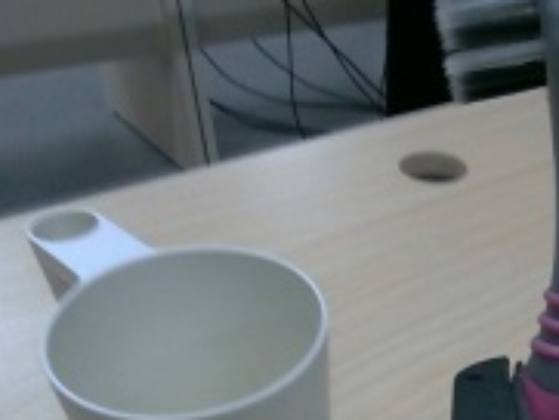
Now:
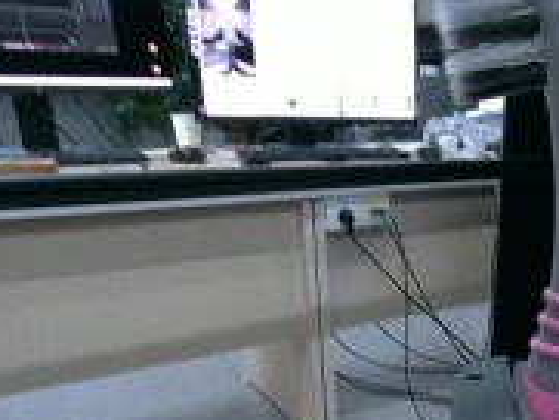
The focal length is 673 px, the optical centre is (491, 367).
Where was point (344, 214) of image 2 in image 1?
out of view
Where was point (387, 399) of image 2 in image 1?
[275, 135]
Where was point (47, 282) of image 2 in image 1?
out of view
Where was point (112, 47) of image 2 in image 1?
out of view
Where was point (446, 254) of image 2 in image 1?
out of view
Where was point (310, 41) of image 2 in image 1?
out of view
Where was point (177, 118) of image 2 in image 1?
out of view
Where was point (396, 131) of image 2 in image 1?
out of view
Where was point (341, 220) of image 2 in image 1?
out of view
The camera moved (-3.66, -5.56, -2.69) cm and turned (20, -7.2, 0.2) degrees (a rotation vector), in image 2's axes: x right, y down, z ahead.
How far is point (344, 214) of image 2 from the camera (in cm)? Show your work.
In image 1: out of view, so can't triangulate
Estimated depth: about 159.6 cm
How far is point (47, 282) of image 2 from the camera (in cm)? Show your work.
In image 1: out of view, so can't triangulate
Estimated depth: about 129.2 cm
